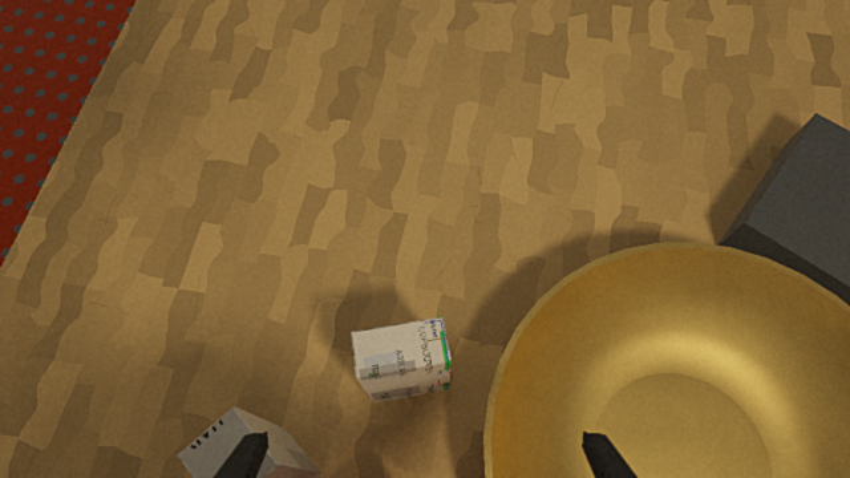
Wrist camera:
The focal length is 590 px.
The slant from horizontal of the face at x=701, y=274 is 52 degrees.
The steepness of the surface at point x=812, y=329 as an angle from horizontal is 52 degrees.
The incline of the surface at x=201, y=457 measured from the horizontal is 0 degrees.
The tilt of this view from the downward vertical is 24 degrees.
